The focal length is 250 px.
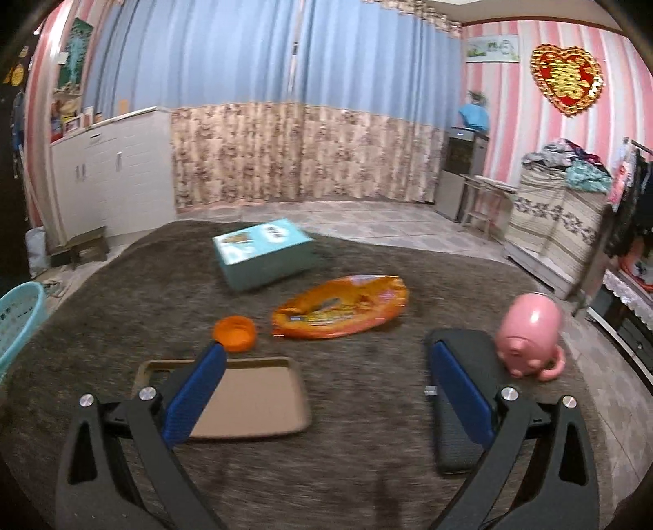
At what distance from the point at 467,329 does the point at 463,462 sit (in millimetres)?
168

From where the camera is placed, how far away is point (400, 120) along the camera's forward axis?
220.2 centimetres

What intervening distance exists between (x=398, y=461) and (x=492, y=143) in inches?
116.16

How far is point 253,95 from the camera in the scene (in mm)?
1710

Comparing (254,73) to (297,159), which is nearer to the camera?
(254,73)

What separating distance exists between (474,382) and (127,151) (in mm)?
1877

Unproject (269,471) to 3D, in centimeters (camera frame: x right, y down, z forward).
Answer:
(-3.9, 13.7, 12.5)

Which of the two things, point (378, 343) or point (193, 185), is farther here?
point (193, 185)

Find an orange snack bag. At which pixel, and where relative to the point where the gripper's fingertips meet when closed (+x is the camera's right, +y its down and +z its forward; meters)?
(343,306), offset (0.017, 0.005, 0.143)

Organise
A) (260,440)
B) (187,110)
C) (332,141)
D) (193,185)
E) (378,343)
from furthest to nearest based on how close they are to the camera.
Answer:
(332,141) > (193,185) > (187,110) > (378,343) > (260,440)

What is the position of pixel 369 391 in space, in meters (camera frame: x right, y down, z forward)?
(0.036, 0.105, 0.194)

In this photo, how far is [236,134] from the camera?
185.5cm

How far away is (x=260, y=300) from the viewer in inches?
11.15

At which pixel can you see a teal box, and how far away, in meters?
[263, 253], 0.284 meters

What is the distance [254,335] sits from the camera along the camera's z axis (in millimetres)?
232

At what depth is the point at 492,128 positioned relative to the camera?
6.406ft

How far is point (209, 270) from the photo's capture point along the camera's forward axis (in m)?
0.32

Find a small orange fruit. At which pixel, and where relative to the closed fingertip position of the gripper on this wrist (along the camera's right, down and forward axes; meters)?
(234, 328), offset (-0.093, 0.024, 0.106)

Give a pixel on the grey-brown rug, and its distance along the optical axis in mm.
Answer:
(367, 468), 132 mm

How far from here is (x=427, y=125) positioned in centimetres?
226.3

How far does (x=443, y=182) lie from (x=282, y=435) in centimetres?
291.2
